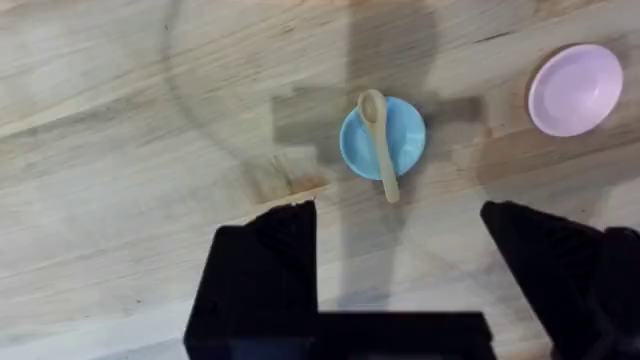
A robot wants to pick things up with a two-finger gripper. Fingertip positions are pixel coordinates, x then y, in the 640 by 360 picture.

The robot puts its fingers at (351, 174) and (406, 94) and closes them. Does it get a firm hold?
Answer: Yes

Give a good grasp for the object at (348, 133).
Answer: [[341, 164], [426, 115]]

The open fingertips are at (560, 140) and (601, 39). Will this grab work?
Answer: Yes

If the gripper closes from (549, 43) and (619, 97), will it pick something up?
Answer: Yes

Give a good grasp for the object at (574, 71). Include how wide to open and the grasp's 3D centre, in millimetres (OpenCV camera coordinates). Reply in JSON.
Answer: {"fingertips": [[544, 137], [593, 38]], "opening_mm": 90, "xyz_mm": [226, -84, 328]}

